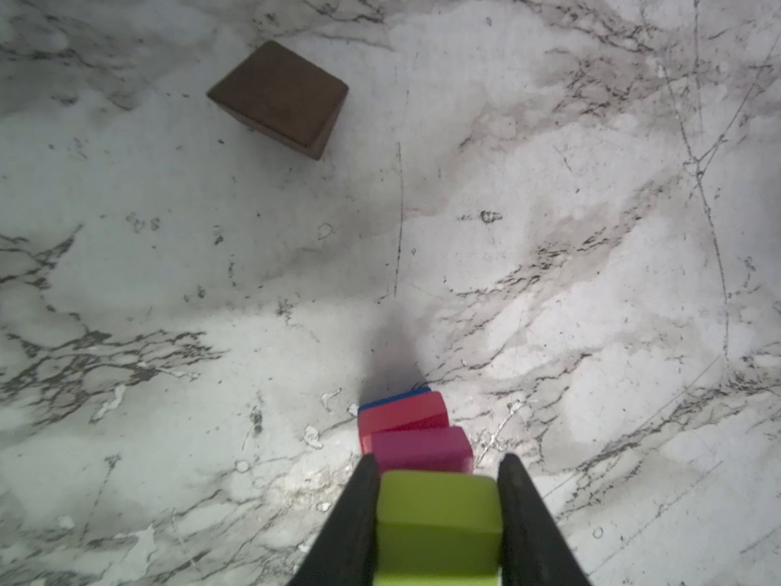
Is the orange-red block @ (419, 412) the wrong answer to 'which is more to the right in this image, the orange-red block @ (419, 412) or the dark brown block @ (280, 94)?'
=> no
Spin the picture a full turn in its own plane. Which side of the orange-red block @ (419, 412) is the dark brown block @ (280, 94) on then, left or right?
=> left
